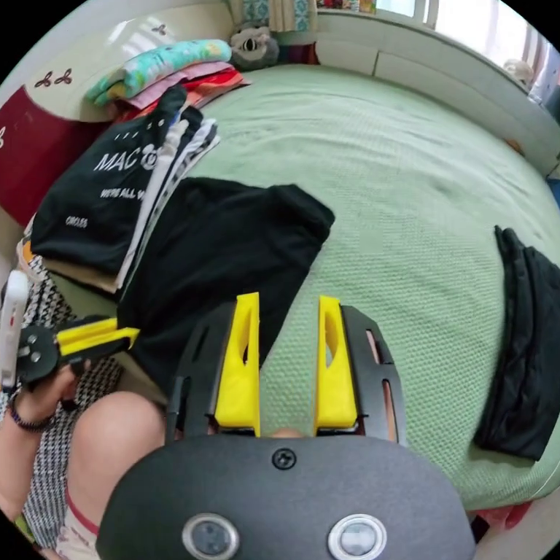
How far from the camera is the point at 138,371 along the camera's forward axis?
24.8cm

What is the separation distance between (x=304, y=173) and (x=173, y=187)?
0.246 m

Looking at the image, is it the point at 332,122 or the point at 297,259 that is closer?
the point at 297,259

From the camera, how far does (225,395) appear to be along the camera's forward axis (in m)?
0.064

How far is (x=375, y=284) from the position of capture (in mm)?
244

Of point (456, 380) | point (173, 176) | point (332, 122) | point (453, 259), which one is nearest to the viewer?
point (456, 380)

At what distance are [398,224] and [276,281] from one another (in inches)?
8.28

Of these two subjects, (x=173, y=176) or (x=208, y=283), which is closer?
(x=208, y=283)

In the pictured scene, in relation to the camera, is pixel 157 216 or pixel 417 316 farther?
pixel 157 216

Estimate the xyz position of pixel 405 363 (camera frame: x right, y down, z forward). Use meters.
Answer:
(0.147, 0.095, 0.197)

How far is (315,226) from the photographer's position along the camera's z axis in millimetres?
249

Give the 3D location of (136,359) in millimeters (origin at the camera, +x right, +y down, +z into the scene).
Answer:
(-209, 108, 239)

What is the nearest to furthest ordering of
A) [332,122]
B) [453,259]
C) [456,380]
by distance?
1. [456,380]
2. [453,259]
3. [332,122]

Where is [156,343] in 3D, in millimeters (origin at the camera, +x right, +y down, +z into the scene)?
(-166, 80, 236)

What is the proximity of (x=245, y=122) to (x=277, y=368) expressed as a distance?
58.0 cm

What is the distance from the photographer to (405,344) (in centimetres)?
20.7

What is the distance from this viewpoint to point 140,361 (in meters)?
0.235

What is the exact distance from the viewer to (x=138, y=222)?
280 mm

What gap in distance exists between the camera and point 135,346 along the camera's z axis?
0.790ft

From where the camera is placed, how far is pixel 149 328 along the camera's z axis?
244mm

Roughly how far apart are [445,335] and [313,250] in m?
0.206

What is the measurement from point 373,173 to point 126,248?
0.438m
